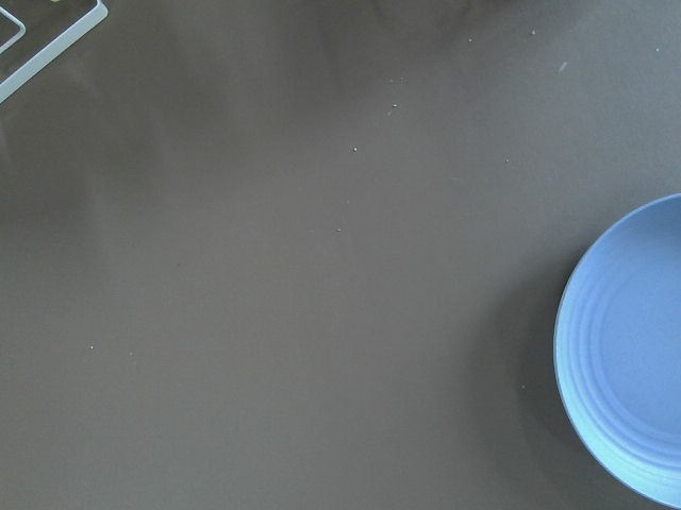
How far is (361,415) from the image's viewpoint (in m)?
0.369

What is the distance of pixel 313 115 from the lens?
0.380m

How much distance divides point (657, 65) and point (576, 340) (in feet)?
0.723

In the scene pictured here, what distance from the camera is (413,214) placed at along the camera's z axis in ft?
1.232

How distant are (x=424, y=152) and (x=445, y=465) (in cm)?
23.5

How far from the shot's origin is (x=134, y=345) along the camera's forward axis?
37.5 centimetres

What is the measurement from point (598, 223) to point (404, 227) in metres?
0.146

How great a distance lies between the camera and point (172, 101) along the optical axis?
0.383m

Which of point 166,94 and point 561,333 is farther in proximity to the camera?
point 166,94

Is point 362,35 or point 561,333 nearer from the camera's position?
point 561,333

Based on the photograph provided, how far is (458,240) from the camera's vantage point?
37.4cm

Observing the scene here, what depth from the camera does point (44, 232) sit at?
381 mm

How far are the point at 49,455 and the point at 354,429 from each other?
0.232 m

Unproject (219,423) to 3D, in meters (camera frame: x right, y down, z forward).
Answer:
(-0.091, 0.124, 0.371)

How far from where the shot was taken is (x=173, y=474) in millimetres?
370

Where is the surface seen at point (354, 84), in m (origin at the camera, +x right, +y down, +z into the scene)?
(0.011, -0.134, 0.381)

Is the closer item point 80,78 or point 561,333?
point 561,333

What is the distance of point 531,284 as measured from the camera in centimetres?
37.2

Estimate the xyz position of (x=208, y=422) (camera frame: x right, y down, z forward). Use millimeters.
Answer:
(-100, 124, 371)

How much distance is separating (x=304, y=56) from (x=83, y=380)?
300 mm

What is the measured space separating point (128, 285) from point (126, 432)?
0.111m
